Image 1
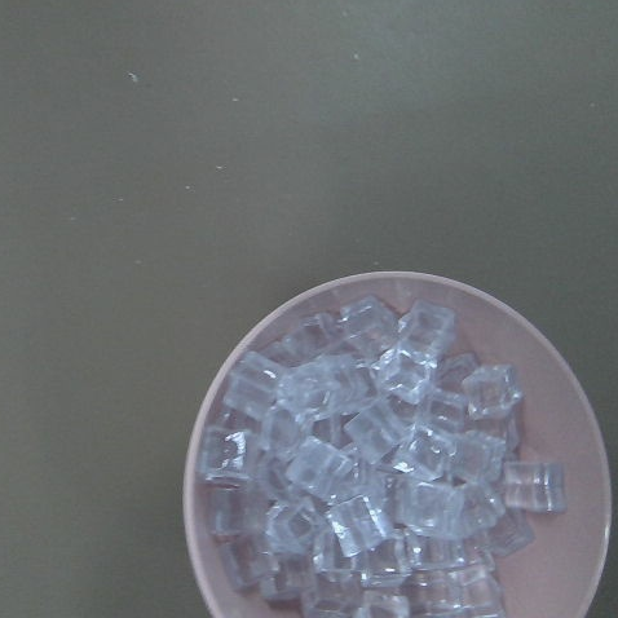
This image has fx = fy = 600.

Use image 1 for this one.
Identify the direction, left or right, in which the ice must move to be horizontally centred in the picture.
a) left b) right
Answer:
a) left
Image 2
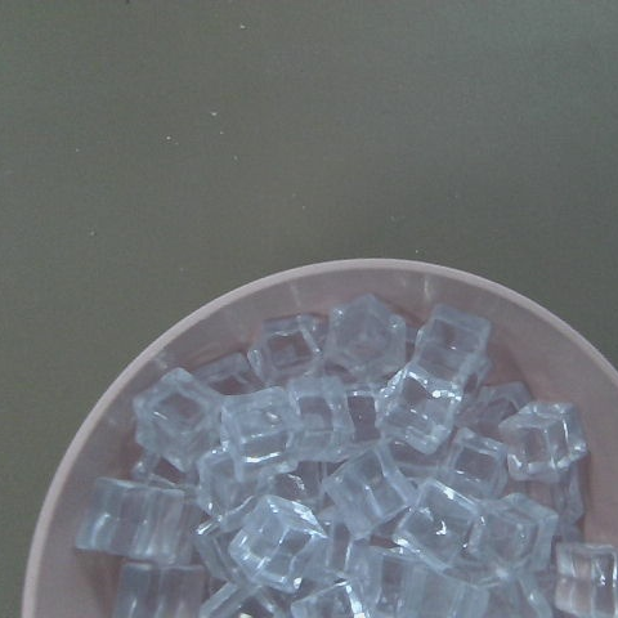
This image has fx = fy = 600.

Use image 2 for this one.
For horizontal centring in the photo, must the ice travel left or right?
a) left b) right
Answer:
b) right
